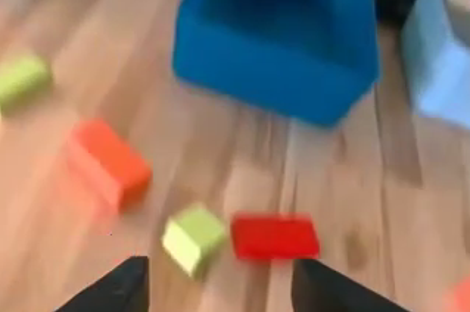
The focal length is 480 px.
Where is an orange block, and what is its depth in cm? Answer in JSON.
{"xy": [108, 164], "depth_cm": 32.2}
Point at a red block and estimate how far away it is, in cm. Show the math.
Location: (273, 236)
Opposite edges: (275, 215), (275, 261)
Size in the image = 261 − 215 = 46 px
Actual size ≈ 3.3 cm
Distance from the camera = focal length × actual size / size in the image = 480 × 3.3 / 46 = 34.4 cm
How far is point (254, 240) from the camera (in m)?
0.333
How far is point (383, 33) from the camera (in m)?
0.599
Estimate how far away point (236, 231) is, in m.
0.336
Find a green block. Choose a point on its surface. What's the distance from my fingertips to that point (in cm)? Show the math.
Where the fingertips would meet: at (230, 282), depth ≈ 11.0 cm
Green block: at (192, 240), depth ≈ 29.9 cm
Forward = object depth − fingertip depth = 29.9 − 11.0 = 18.9 cm
Right of the fingertips ≈ -0.6 cm
Down from the fingertips ≈ 0.7 cm
Distance = √(forward² + right² + down²) = √(18.9² + (-0.6)² + 0.7²) = 18.9 cm
